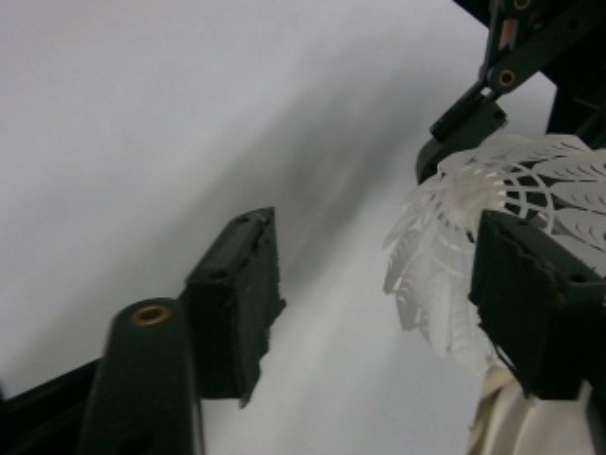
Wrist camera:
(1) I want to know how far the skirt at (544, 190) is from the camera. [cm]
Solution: around 13 centimetres
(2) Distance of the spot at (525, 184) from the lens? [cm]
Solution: around 13 centimetres
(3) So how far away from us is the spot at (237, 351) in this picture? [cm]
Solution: around 8 centimetres
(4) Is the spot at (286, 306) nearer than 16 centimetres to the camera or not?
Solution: no
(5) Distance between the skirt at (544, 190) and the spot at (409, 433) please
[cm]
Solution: around 17 centimetres
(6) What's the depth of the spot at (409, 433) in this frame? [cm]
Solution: around 23 centimetres
